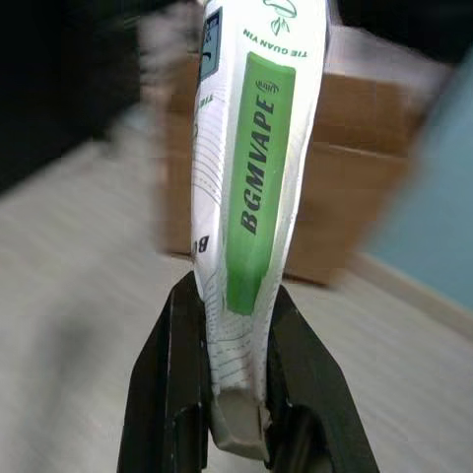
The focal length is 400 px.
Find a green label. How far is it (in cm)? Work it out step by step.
Pixel: (269, 81)
Edge pixels: (240, 313), (271, 62)
Apparent span = √((271 − 240)² + (313 − 62)²) = 253 px
Actual span ≈ 4.5 cm
Depth = focal length × actual span / apparent span = 400 × 4.5 / 253 = 7.1 cm
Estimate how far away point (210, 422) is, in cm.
6.9
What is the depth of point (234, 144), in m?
0.070
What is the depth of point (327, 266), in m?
0.823
